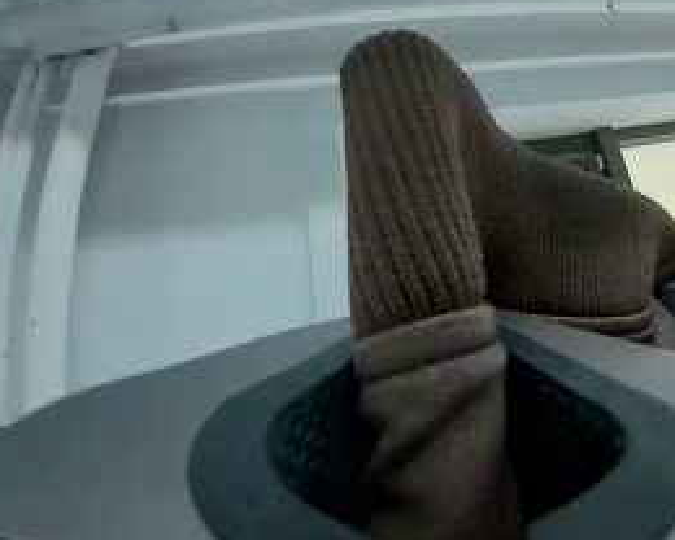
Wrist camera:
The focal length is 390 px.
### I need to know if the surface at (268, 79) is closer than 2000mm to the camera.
yes

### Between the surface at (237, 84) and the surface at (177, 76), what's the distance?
about 200mm

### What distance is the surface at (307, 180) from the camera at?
about 988mm

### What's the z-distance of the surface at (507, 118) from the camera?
about 1008mm

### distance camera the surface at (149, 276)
about 1020mm

